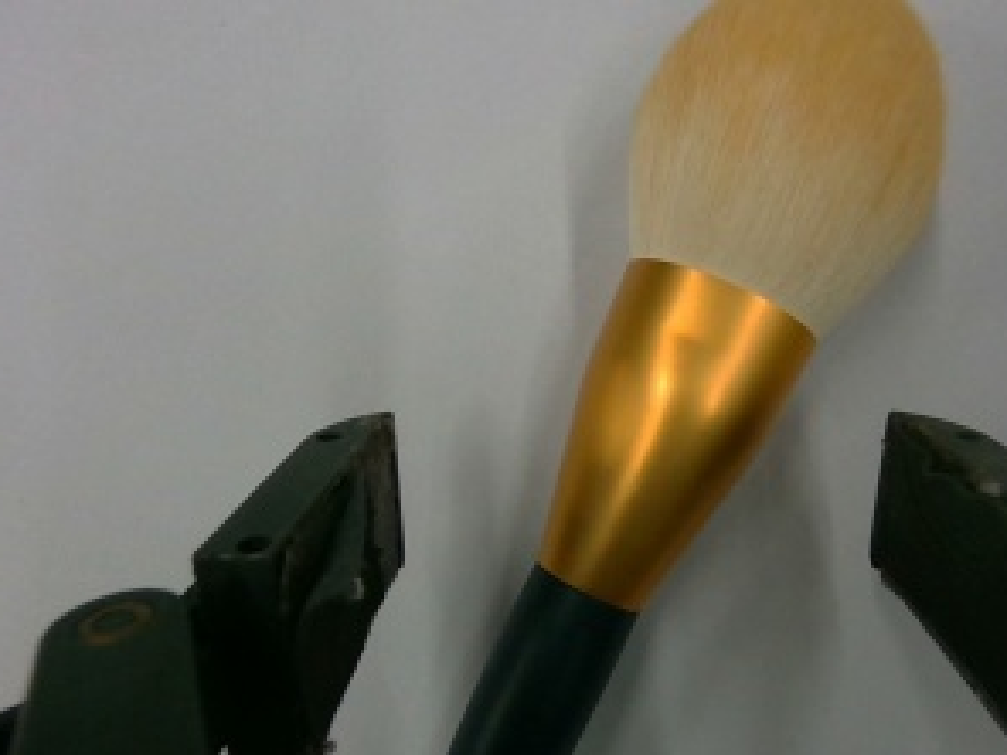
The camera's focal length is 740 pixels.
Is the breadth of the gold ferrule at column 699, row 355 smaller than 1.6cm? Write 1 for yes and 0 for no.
0
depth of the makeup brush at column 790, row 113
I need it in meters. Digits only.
0.110
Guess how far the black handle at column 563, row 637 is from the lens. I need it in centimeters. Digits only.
10.3
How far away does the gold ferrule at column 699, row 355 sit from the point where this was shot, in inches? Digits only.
4.4
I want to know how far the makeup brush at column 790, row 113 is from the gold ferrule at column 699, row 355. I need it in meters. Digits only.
0.039
